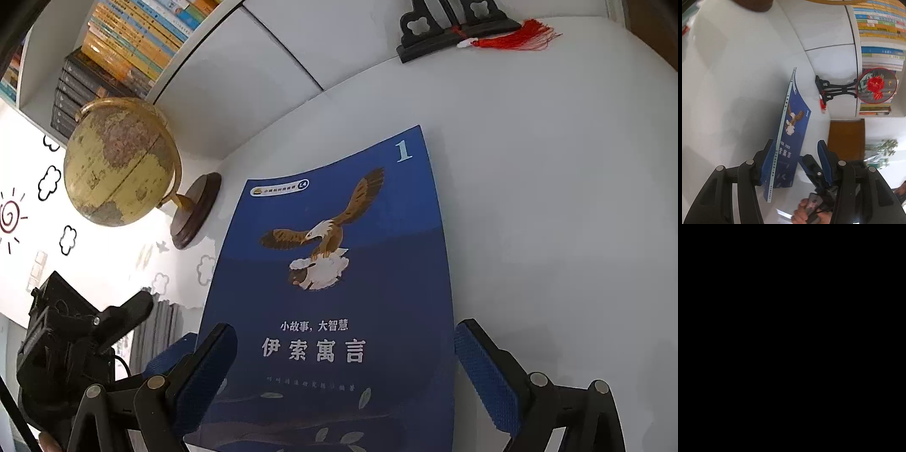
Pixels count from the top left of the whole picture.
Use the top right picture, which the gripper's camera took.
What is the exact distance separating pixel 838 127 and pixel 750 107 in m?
0.61

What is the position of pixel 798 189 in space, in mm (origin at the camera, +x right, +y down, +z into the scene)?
(14, 238, 259)

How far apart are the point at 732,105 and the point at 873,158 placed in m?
1.05

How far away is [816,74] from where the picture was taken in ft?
1.29

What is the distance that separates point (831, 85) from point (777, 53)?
11.29 inches

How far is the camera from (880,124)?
0.57 m

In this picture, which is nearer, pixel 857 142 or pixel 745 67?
pixel 745 67

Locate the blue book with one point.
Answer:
[794,131]

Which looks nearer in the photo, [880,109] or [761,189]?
[761,189]

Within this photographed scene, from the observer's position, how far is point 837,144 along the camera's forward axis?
0.57 meters

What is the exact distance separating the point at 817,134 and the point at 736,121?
360 mm

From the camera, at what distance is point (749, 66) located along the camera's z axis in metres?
0.13

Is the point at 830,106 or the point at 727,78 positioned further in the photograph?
the point at 830,106

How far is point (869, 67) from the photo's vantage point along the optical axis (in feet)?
1.04

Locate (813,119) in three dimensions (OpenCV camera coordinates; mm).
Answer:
(66, 26, 363)

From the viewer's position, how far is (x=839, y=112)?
0.59m

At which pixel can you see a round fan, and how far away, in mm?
(877, 86), 322 mm

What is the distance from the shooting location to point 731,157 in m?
0.10

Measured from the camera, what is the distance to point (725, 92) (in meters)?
0.10
